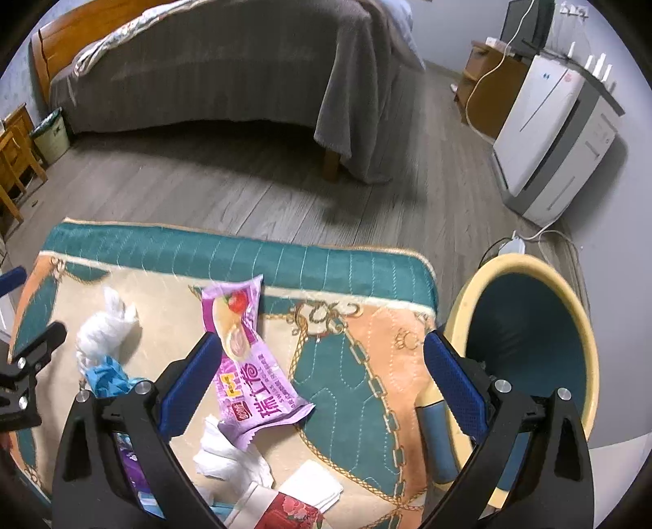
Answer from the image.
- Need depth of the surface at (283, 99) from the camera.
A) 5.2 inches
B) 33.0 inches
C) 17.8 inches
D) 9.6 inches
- C
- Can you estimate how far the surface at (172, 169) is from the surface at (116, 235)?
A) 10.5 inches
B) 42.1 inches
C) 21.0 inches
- C
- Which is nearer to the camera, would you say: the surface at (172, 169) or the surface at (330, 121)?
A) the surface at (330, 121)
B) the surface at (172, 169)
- A
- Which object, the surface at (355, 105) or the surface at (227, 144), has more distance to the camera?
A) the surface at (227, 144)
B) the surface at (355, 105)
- A
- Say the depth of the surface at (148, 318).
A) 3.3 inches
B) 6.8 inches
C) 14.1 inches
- B
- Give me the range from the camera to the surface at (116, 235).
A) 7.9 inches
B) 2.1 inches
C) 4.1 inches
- A
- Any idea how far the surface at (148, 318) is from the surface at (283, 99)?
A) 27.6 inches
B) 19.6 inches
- B
